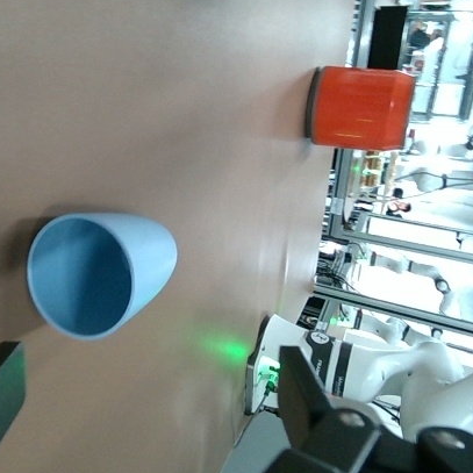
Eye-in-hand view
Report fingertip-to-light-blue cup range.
20.0 centimetres.
